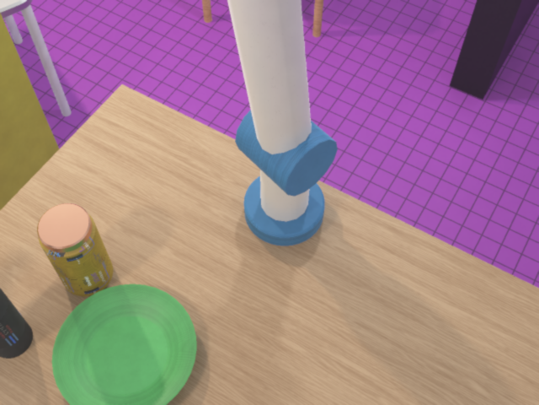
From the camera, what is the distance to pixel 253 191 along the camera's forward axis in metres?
1.108

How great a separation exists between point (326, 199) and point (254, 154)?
0.746ft

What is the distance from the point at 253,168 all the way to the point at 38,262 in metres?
0.384

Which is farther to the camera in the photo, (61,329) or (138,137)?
(138,137)

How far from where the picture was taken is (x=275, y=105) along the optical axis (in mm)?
823

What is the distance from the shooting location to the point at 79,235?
0.928m

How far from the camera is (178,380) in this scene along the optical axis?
0.955 m

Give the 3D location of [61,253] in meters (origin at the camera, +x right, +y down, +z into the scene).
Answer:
(-0.284, 0.070, 0.932)

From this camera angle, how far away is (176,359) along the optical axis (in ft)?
3.223

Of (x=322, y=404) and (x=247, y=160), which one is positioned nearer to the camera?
(x=322, y=404)

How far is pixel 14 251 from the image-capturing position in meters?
1.089

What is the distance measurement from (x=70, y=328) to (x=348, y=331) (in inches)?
16.15

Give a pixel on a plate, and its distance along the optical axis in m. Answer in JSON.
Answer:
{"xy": [125, 348], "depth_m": 0.997}

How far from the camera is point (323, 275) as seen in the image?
1.065 metres

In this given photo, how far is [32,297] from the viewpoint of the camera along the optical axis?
1.046m

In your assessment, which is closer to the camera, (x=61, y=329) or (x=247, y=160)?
(x=61, y=329)

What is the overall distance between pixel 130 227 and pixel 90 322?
0.573 feet

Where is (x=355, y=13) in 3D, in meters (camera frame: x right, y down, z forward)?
(0.301, -0.655, 2.369)
